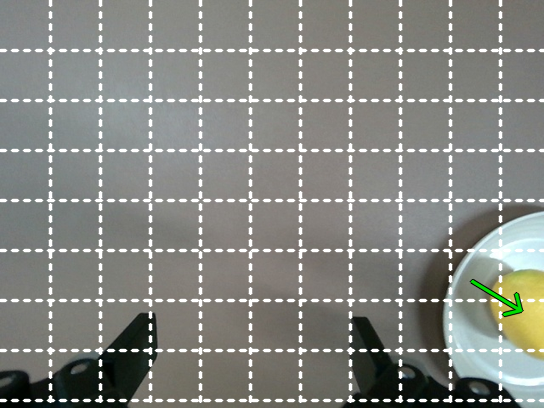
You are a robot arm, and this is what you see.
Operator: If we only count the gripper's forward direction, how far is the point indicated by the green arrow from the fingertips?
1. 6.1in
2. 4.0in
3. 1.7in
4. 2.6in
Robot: 2.
